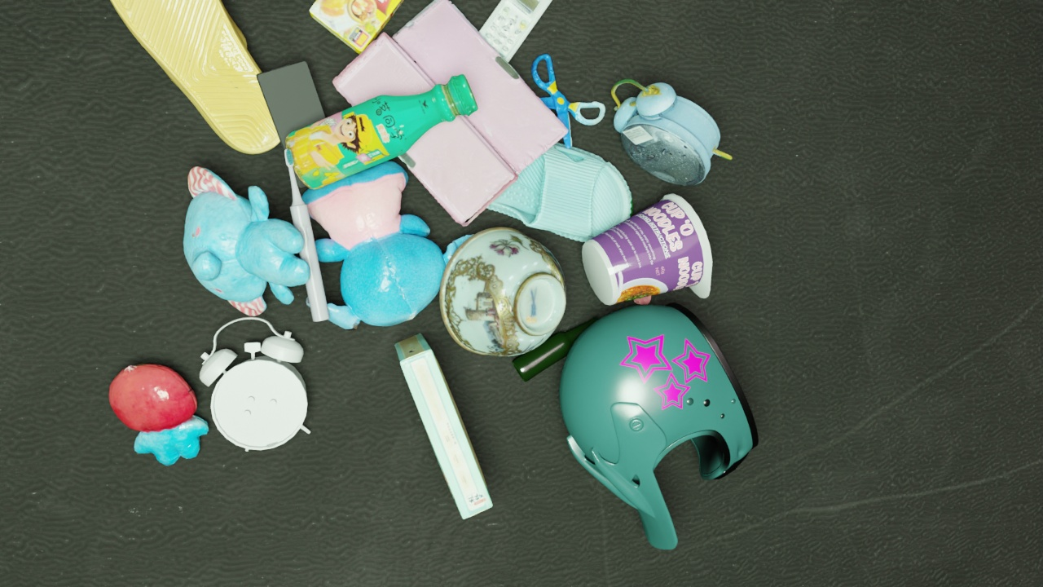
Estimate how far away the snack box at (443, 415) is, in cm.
88.1
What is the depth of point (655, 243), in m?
0.854
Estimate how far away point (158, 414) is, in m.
0.835
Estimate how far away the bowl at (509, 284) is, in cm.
87.9
